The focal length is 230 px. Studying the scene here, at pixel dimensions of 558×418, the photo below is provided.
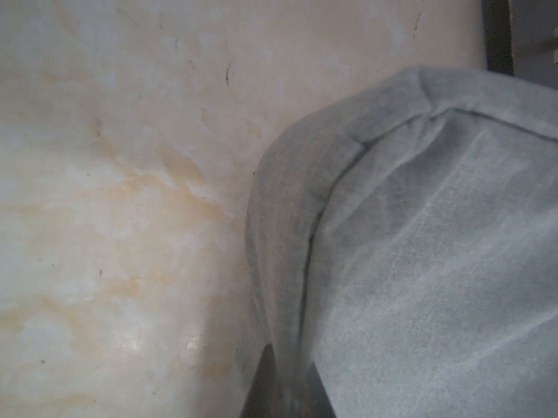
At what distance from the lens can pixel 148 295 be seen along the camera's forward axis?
0.139 meters

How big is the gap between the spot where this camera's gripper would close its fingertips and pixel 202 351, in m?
0.092

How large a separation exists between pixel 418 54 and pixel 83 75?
0.685ft

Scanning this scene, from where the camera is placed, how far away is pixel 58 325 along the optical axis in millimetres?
125

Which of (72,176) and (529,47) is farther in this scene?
(529,47)

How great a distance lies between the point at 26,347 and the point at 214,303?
3.89 inches

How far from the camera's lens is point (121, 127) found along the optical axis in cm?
11.9

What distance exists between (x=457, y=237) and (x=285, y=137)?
0.318ft

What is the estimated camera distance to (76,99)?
0.363 feet

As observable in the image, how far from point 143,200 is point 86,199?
0.026 m

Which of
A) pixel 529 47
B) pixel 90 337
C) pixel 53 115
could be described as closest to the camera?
pixel 53 115

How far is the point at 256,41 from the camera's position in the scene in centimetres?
13.4

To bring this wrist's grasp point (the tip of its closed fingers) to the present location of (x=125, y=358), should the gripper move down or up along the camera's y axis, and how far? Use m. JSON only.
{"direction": "down", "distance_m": 0.035}

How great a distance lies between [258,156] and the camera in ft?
0.481

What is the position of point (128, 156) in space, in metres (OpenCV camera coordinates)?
(-0.079, -0.026, 0.122)

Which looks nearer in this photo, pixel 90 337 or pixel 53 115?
pixel 53 115

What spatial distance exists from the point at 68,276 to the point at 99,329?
3.5 cm

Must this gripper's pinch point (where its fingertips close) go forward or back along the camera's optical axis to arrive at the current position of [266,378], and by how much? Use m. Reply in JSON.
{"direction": "back", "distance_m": 0.023}

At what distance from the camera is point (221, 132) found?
136mm

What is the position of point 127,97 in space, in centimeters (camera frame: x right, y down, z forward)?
(-7.6, -5.3, 11.7)

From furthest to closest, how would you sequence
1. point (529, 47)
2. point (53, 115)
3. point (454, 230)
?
point (529, 47) > point (53, 115) > point (454, 230)

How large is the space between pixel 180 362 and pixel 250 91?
17.0cm

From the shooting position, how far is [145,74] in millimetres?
118

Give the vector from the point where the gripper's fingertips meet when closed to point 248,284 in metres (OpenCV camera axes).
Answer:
(-0.020, -0.003, 0.067)

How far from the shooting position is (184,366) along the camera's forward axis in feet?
0.514

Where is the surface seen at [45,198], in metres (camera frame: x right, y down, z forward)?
(-0.115, -0.005, 0.113)

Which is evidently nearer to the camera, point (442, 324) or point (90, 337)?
point (442, 324)
